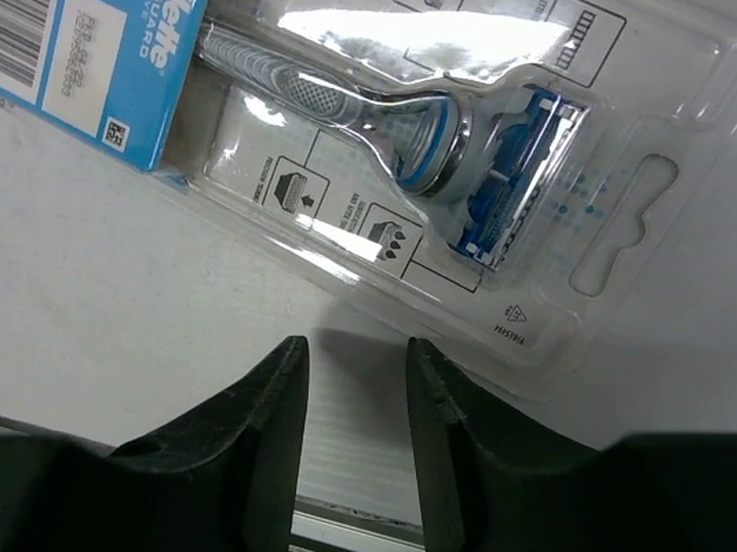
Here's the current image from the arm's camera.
Query: distance camera the surface at (143, 373)
Report lengths in inches.
Result: ~7.2 inches.
Query: Which object lies further away from the lens, the surface at (24, 347) or the surface at (486, 7)?
Result: The surface at (24, 347).
Query: quick q: the surface at (426, 390) farther from cam than the surface at (266, 3)? True or false?
Result: False.
Query: From the camera, how far is the surface at (641, 225), in inches?
Result: ~5.0 inches.
Query: From this vantage point, how far off is the surface at (243, 70), in inches?
Result: ~5.2 inches.
Query: How far from the surface at (24, 347) is the surface at (426, 390), in inches?
Result: ~6.4 inches.
Query: Kindly provide the distance between the surface at (243, 70) and the surface at (266, 3). Report lengths in inches.
Result: ~0.9 inches.
